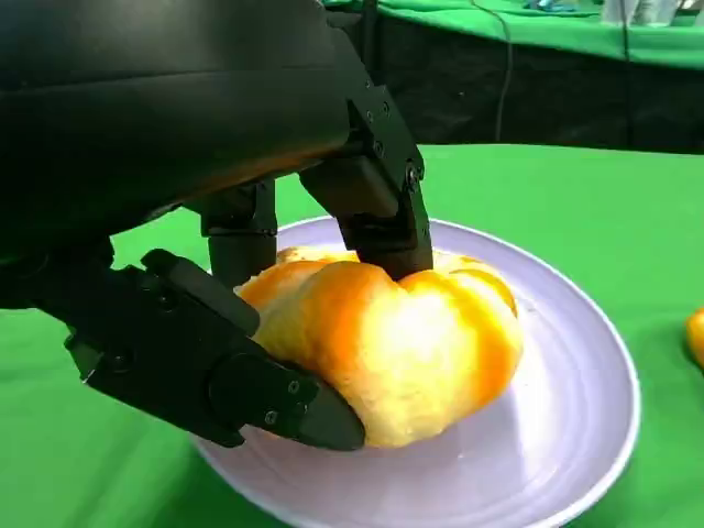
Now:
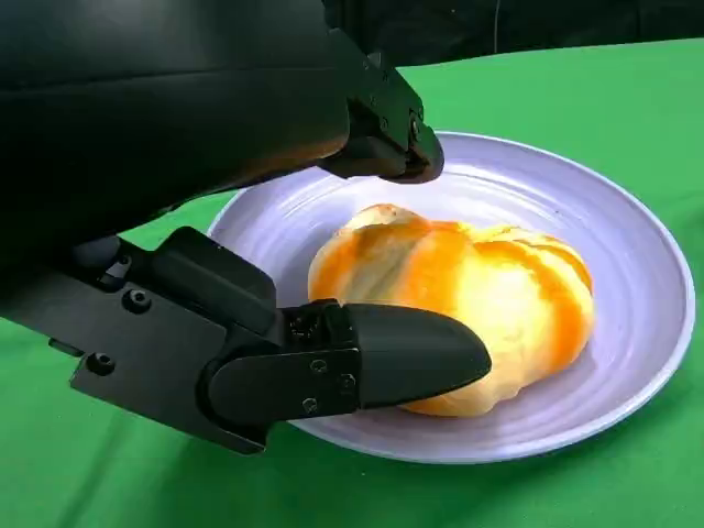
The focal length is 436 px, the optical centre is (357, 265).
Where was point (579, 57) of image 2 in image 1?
[569, 158]
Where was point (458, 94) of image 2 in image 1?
[452, 177]
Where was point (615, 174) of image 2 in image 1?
[585, 278]
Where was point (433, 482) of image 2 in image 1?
out of view
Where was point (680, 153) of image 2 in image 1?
[648, 266]
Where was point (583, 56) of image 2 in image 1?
[573, 157]
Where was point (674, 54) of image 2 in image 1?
[655, 168]
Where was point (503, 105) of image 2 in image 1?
[492, 194]
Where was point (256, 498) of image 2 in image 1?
out of view
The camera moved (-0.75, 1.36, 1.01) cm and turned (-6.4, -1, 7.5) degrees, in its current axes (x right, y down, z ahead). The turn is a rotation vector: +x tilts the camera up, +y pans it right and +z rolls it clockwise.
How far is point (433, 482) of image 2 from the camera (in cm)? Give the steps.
Match in image 1: out of view, so can't triangulate
Estimated depth ≈ 13.1 cm
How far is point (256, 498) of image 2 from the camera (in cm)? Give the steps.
Match in image 1: out of view, so can't triangulate
Estimated depth ≈ 13.2 cm
